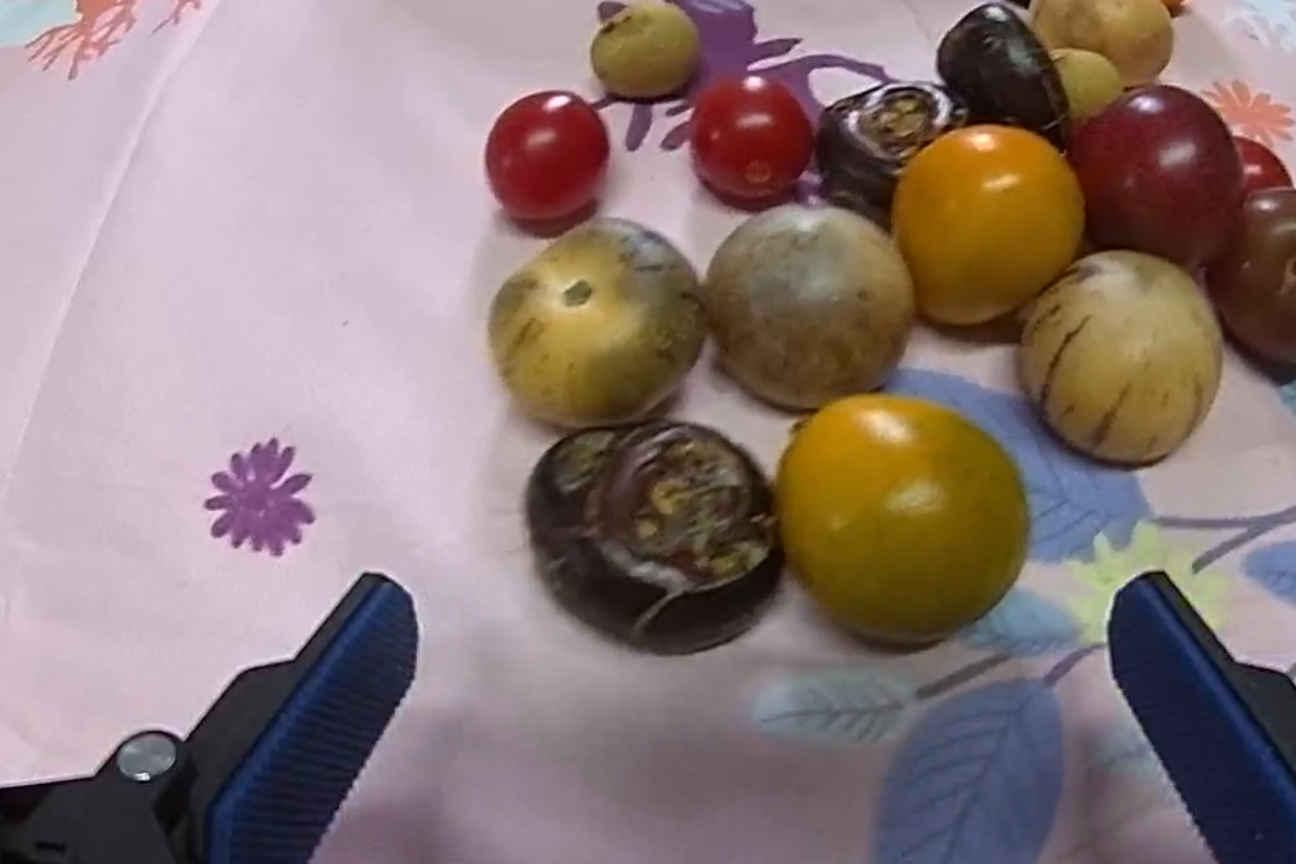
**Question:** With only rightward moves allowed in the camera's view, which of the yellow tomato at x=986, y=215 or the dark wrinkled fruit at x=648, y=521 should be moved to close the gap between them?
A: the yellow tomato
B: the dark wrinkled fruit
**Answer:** B

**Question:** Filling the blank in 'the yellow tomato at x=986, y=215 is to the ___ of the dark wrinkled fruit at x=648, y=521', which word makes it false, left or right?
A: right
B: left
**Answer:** B

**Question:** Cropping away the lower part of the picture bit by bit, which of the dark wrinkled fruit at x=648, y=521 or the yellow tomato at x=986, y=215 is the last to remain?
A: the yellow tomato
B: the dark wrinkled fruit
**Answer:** A

